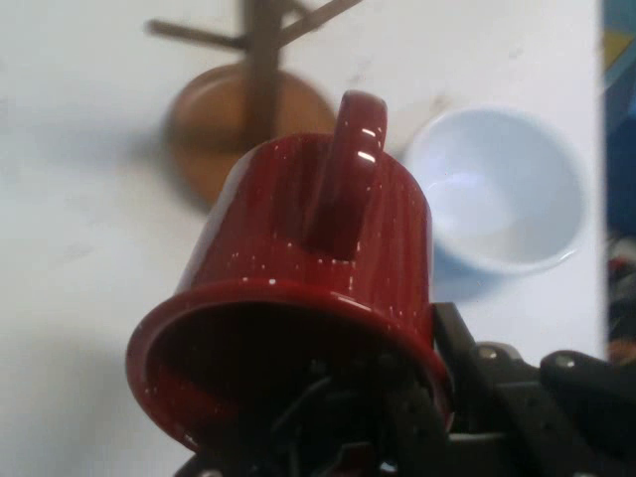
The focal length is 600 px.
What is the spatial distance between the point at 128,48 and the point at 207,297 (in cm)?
44.8

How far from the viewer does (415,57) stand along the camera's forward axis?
1.836 ft

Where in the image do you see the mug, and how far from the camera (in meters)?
(318, 257), 0.144 meters

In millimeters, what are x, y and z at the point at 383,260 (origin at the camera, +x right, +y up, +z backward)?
(16, -6, -153)

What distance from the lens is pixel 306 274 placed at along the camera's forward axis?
0.139 m

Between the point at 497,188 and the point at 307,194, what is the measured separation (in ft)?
1.249

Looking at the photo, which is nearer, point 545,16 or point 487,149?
point 487,149

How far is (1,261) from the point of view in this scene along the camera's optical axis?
44.4 centimetres

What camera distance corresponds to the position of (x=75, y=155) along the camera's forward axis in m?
0.482

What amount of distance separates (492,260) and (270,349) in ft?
0.868

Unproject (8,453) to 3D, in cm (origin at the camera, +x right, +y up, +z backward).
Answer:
(-20.7, -14.4, -40.3)

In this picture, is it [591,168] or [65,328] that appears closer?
[65,328]

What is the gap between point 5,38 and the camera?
0.511 m

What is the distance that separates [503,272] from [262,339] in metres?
0.267

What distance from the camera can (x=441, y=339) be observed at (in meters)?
0.156

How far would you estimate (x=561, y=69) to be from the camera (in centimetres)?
57.6

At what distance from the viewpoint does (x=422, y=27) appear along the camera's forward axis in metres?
0.574

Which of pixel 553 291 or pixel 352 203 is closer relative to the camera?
pixel 352 203
